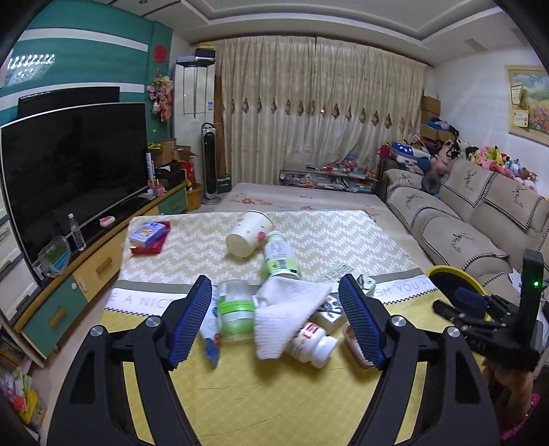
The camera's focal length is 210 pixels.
### Depth of the point at [200, 126] from the viewer?
88 in

### Checking: how far is the paper cup at pixel [248, 233] from my camera right now?
15 in

### Between the green-lidded jar at pixel [235, 317] and the point at [248, 331], how far is it?
1 in

### What's the distance from my viewpoint to the green-lidded jar at pixel [235, 317]?
9 in

### The white cloth at pixel [284, 308] to the pill bottle at pixel [314, 343], how far?
2 in

### How far apart, point to point, are the paper cup at pixel [248, 233] and the point at [192, 391]?
11 in

### What's the z-distance of the pill bottle at pixel [314, 343] from the camera?
8 in

### Work out how far the point at [248, 331] is from the camera's viewpoint.
9 in

